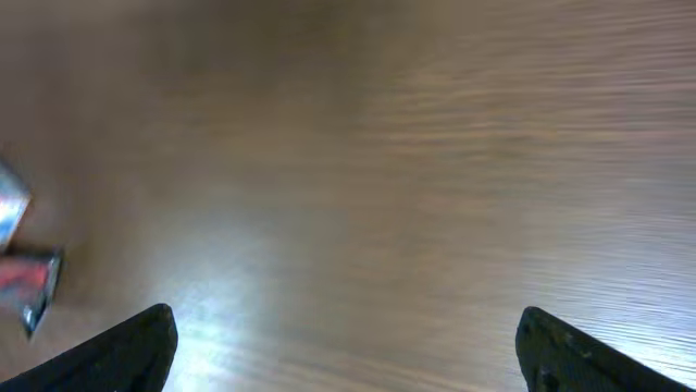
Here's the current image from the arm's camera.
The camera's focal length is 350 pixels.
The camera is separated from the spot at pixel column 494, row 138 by 18.7 centimeters.
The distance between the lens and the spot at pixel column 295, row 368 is 25.1 centimeters.
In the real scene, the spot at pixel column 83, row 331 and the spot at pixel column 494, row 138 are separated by 38.3 centimeters, point to point.
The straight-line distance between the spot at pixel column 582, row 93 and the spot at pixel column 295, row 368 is 24.4 centimeters.
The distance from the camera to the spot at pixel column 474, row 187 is 19.4 centimeters.
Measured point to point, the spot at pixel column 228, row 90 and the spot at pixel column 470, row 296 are 20.0 centimeters apart.
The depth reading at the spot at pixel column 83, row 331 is 32.3 centimeters.
